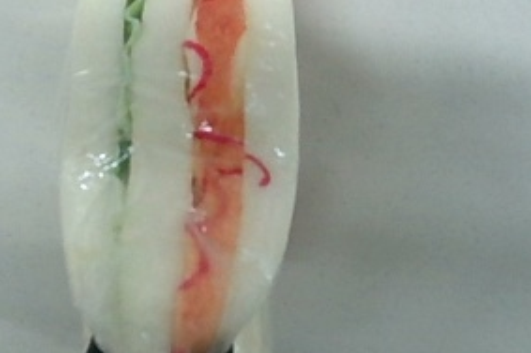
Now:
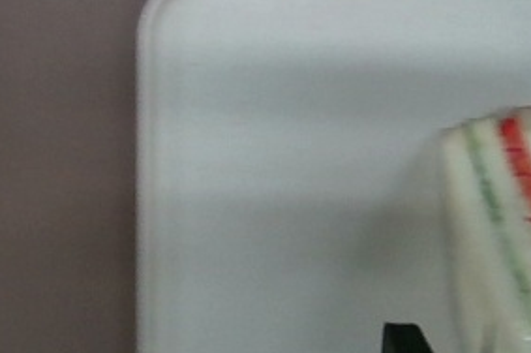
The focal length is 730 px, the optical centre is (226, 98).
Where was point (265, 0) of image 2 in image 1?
out of view
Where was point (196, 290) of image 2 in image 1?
out of view
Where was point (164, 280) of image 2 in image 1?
out of view
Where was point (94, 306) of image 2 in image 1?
out of view
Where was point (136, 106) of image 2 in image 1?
out of view
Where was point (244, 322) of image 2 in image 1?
out of view
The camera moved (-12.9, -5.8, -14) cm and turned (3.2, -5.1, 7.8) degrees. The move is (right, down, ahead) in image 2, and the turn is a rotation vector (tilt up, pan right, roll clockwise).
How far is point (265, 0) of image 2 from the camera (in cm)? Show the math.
In image 1: out of view, so can't triangulate
Depth ≈ 35.6 cm
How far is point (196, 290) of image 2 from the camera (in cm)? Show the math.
In image 1: out of view, so can't triangulate
Depth ≈ 39.1 cm
